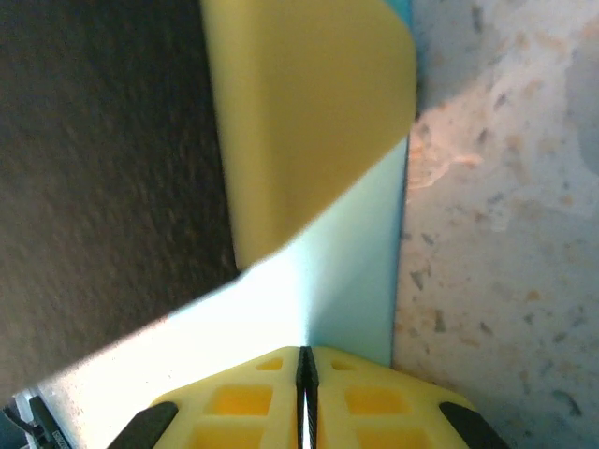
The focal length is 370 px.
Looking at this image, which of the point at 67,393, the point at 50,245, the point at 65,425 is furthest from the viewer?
the point at 65,425

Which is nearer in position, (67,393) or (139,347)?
(139,347)

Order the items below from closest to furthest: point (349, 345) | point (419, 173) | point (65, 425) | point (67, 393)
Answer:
1. point (419, 173)
2. point (349, 345)
3. point (67, 393)
4. point (65, 425)

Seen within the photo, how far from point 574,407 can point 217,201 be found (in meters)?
0.06

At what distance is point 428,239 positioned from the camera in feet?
0.21

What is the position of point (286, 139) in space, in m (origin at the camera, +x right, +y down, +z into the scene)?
(-0.001, -0.009, 0.035)

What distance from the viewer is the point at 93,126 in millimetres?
30

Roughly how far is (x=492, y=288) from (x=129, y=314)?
0.178ft

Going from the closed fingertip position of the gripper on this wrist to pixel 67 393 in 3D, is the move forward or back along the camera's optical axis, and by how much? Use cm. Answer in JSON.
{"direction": "forward", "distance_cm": 23.3}

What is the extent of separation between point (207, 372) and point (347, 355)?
74mm

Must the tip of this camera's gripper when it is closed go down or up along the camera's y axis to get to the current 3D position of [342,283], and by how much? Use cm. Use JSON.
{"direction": "up", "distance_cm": 2.2}

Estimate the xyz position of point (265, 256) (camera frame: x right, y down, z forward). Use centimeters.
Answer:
(-0.4, 0.3, 3.7)

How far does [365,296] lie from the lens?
7.8 centimetres

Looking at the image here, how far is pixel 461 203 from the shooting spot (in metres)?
0.06

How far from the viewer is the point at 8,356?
35mm

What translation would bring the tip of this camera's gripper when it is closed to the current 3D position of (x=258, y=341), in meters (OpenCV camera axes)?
(-0.014, -0.001, 0.015)

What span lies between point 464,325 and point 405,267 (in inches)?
0.57

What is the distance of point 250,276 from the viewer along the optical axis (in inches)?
4.06

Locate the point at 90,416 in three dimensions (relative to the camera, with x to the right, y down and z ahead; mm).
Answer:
(-167, 149, 287)

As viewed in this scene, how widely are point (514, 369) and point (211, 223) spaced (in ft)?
0.19

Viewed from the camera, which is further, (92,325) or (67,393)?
(67,393)

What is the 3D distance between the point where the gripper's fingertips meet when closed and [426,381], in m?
0.03

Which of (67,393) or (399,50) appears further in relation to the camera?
(67,393)

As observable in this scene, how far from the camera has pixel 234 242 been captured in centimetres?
3.6

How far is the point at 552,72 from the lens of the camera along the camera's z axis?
48 millimetres

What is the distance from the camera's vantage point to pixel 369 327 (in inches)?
3.14

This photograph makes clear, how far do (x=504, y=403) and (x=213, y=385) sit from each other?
0.05m
